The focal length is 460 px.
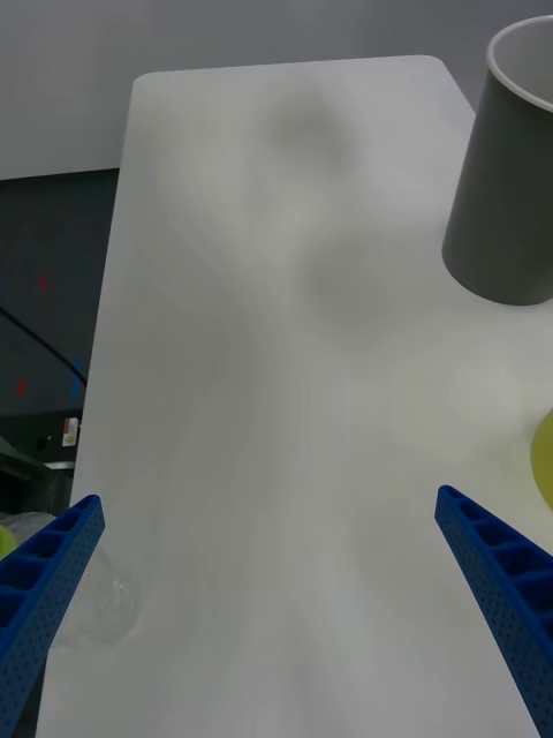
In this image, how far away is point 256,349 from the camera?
0.516 meters

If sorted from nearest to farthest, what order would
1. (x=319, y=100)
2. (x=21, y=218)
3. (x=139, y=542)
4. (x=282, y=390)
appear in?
(x=139, y=542) < (x=282, y=390) < (x=319, y=100) < (x=21, y=218)

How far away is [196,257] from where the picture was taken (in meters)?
0.597

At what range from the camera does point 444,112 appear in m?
0.781

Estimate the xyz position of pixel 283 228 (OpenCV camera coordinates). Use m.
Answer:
(0.017, -0.199, 0.626)

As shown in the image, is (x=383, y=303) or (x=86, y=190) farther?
(x=86, y=190)

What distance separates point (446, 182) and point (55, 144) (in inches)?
65.95

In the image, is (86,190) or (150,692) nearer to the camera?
(150,692)

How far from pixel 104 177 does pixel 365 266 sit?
1.667 metres

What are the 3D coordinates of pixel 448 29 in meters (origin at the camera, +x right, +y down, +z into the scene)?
(0.647, -1.254, 1.633)

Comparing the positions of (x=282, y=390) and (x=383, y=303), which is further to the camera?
(x=383, y=303)

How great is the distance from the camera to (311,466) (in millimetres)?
441

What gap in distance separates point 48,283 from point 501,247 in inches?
58.34

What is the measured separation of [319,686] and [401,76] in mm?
975

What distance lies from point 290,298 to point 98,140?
1.636 meters

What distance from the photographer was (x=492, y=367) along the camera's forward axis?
49.8 cm

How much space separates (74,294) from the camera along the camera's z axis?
151.8 cm

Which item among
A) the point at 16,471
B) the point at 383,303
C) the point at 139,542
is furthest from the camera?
the point at 16,471

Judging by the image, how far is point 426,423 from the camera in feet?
1.523

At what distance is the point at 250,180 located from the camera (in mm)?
687

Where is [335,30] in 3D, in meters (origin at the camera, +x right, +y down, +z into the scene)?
(0.227, -1.209, 1.579)

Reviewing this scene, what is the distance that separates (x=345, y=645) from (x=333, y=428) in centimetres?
19.2

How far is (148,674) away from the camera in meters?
0.347
